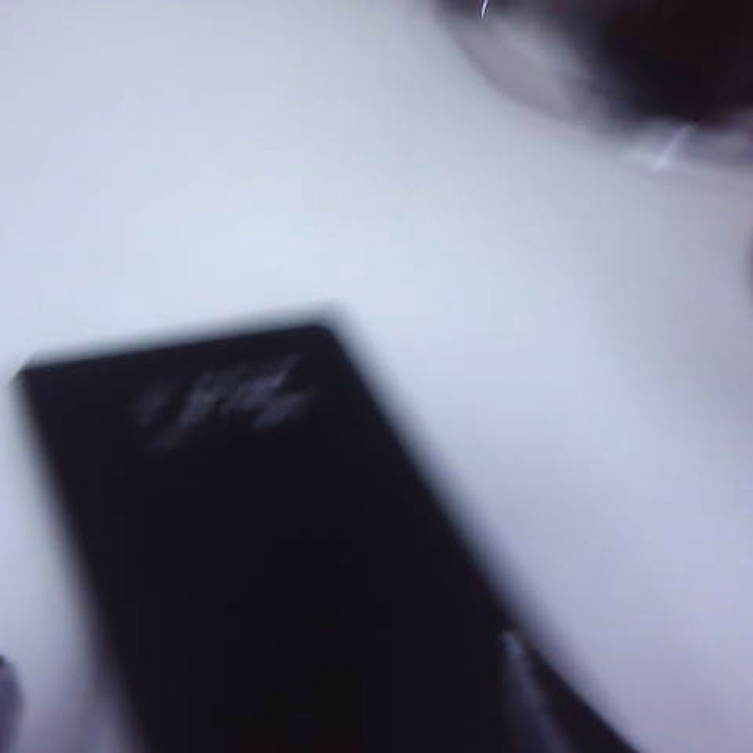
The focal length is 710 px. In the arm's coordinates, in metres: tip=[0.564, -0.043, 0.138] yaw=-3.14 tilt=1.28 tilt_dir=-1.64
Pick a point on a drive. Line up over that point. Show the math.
Drive: pixel (269, 535)
Where the gripper would land: (217, 749)
Gap right in the picture ≈ 0.005 m
Gap up in the picture ≈ 0.040 m
Picture right, in the arm's axes = (cos(yaw), sin(yaw)) = (cos(-3.14), sin(-3.14)) = (-1.000, -0.002)
Picture up, in the arm's axes = (-sin(yaw), cos(yaw)) = (0.002, -1.000)
Move = gap right × picture right + gap up × picture up = 0.005 × (-1.000, -0.002) + 0.040 × (0.002, -1.000) = (-0.005, -0.040) m
New position = tip + move = (0.564, -0.043) + (-0.005, -0.040) = (0.559, -0.083) m
Length of the move = √((-0.005)² + (-0.040)²) = 0.040 m
Lined up before moving (within 0.02 m)? 0.040 ≥ 0.02, so no
